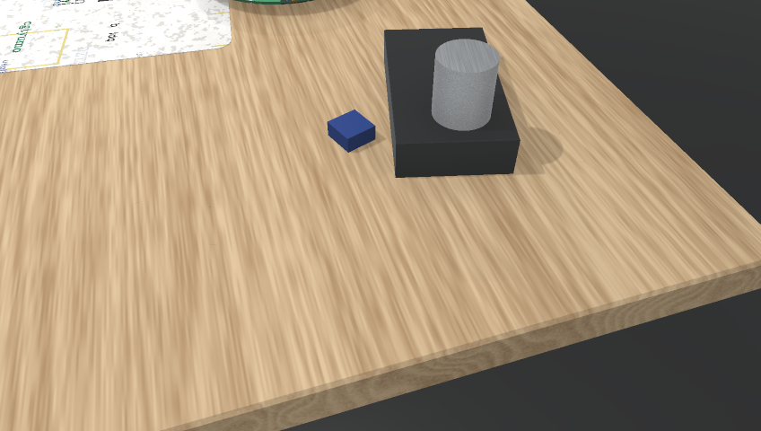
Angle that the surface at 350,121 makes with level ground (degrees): 0°
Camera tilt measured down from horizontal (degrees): 46°
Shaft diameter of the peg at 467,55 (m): 0.036 meters
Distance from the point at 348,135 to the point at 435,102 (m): 0.060 meters
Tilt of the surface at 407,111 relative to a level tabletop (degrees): 0°
